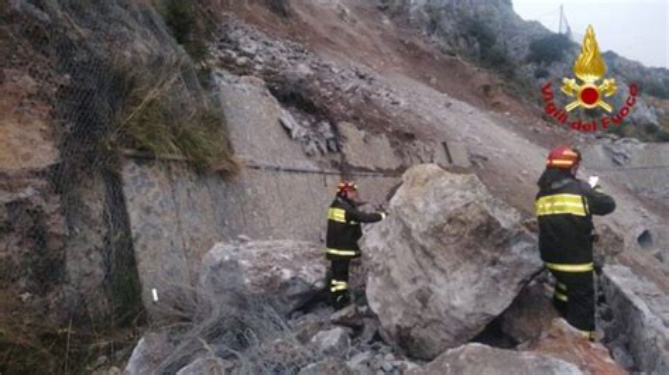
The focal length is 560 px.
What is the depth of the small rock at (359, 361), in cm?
385.2
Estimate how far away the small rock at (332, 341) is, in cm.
407.4
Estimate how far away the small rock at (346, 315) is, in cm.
448.4
